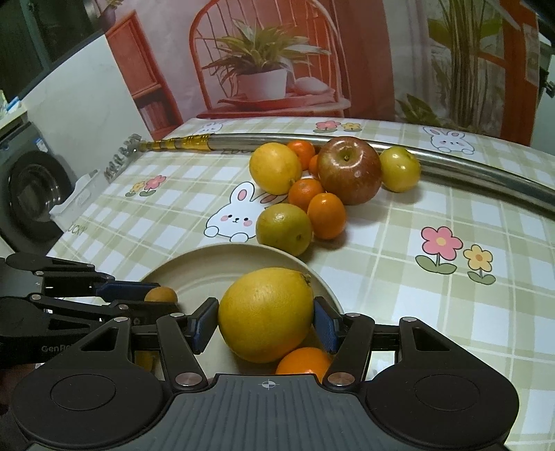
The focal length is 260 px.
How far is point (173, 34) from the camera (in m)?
0.522
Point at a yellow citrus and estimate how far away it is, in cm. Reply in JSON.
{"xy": [276, 168], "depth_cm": 25.5}
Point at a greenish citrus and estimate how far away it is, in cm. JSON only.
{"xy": [283, 228], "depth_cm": 20.2}
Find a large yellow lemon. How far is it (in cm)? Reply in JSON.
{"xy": [266, 314], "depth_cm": 11.9}
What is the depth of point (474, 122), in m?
0.409
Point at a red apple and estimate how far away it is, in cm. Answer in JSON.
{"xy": [349, 175], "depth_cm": 20.9}
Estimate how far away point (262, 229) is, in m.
0.215
